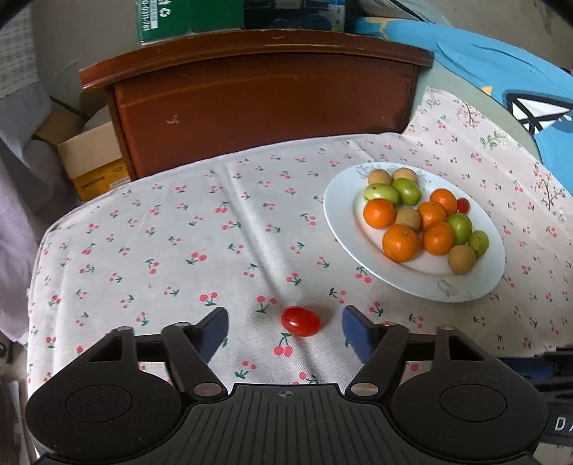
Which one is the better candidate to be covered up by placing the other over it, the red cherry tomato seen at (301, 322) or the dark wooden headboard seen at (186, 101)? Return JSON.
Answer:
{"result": "the red cherry tomato"}
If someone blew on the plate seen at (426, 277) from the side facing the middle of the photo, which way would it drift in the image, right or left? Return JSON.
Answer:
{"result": "right"}
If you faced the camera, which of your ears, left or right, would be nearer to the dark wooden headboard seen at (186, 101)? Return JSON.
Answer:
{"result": "right"}
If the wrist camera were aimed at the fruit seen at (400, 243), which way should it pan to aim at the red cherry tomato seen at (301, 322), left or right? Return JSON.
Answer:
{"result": "left"}
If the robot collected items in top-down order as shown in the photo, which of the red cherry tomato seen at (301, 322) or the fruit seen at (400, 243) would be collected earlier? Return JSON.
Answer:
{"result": "the fruit"}
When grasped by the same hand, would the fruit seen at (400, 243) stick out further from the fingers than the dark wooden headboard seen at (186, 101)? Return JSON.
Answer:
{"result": "no"}
